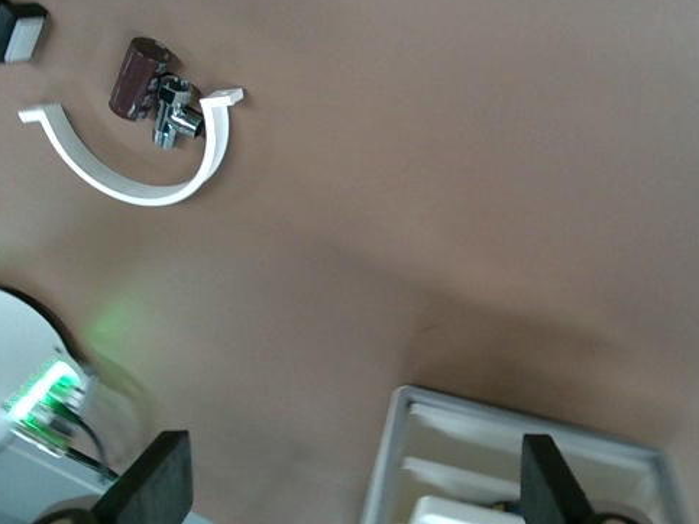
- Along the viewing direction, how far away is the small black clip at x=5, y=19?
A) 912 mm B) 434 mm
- B
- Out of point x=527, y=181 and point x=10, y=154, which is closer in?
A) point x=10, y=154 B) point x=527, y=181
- B
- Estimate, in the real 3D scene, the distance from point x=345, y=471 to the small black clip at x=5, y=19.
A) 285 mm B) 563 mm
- B
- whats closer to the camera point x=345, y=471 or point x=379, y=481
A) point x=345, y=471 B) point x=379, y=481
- B
